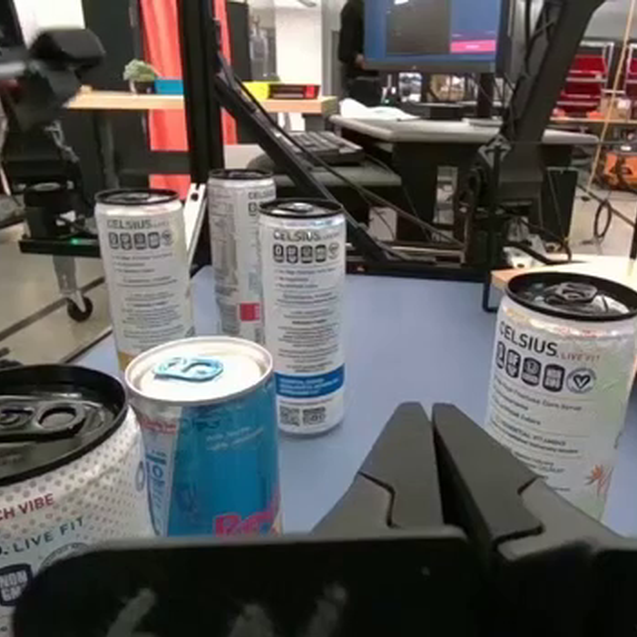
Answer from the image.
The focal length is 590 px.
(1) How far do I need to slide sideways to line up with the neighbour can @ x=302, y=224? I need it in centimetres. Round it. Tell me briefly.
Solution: About 6cm left.
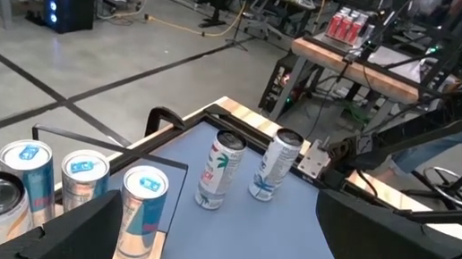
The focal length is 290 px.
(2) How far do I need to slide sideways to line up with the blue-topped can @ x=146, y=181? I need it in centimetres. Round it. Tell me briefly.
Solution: About 7cm left.
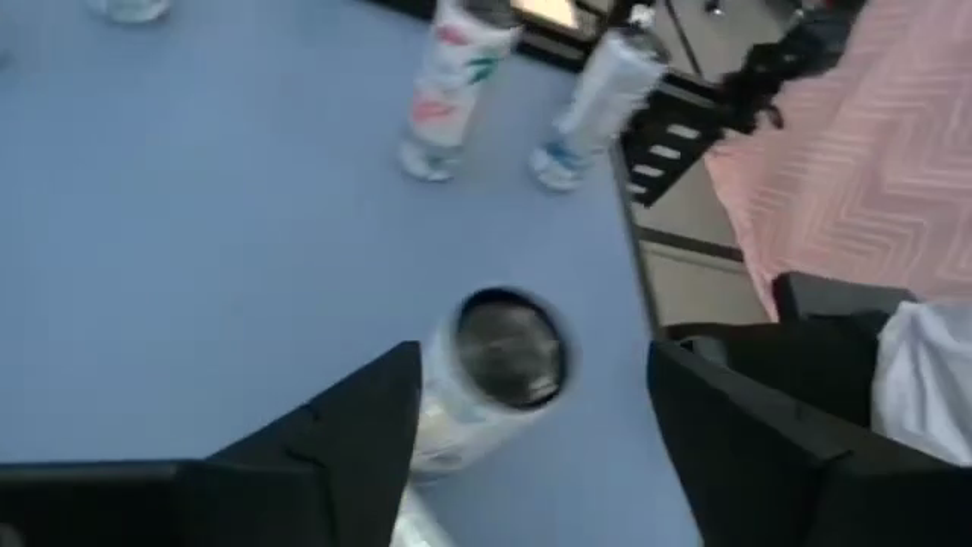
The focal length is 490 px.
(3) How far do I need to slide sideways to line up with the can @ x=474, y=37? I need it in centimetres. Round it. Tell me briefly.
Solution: About 2cm left.
